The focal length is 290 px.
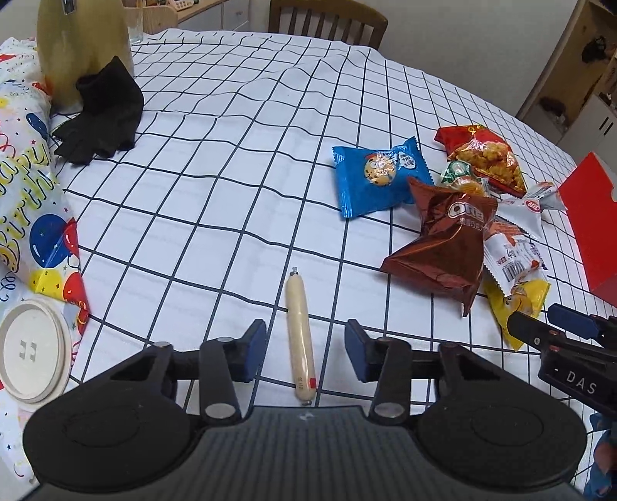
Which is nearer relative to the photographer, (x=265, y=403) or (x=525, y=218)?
(x=265, y=403)

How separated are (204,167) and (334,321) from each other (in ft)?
0.562

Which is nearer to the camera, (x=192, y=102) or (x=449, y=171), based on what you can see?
(x=449, y=171)

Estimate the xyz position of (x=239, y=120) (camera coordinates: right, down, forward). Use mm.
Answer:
(-70, -144, 276)

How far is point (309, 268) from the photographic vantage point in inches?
8.06

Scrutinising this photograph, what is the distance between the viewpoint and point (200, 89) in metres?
0.307

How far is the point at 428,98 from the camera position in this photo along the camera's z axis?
0.388 metres

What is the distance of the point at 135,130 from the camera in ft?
0.818

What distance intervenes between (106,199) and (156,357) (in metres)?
0.195

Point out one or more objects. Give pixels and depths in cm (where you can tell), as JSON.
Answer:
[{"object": "pale sausage stick", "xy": [300, 336], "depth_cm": 17.4}, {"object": "black glove", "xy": [102, 119], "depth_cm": 24.4}, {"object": "white lid", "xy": [29, 352]}, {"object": "birthday-print bag", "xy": [31, 192]}, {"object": "blue cookie packet", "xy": [380, 171], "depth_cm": 21.9}]

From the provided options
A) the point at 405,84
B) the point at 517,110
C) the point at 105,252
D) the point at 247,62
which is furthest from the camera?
the point at 517,110

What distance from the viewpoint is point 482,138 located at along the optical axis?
0.792ft

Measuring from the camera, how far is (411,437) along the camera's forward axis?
0.050m

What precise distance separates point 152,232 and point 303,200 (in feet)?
0.406

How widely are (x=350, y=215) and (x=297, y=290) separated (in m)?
0.079

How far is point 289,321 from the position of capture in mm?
181

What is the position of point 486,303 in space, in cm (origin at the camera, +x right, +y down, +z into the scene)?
(15.7, 4.1, 21.3)

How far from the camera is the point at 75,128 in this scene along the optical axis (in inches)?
9.30
